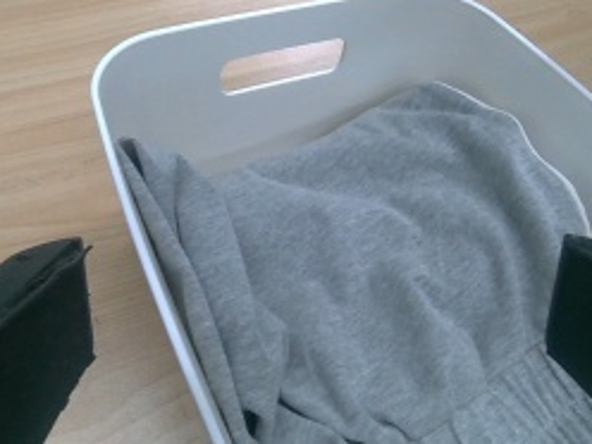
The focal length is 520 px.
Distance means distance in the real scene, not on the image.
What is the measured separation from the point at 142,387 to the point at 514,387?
0.501 feet

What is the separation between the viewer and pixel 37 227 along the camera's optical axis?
25.9 cm

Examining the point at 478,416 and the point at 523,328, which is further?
the point at 523,328

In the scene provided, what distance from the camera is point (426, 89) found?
0.290 metres

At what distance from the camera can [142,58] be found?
0.214 m

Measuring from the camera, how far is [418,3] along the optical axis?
0.269 m

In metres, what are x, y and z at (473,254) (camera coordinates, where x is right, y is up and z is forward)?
(0.078, -0.014, 0.234)

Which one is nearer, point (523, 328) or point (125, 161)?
point (125, 161)

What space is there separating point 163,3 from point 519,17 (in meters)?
0.297

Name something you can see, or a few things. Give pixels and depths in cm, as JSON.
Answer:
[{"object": "garment", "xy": [380, 239], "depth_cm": 24.5}]

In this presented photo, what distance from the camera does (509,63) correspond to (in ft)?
0.857

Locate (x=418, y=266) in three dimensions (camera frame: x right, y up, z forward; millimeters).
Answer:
(53, -19, 231)

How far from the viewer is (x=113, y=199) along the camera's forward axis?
0.277 meters

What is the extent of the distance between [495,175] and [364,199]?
0.201ft

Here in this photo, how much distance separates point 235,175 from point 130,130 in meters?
0.056

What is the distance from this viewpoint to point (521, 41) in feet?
0.830

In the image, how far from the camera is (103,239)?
26.2 cm

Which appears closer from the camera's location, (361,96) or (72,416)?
(72,416)
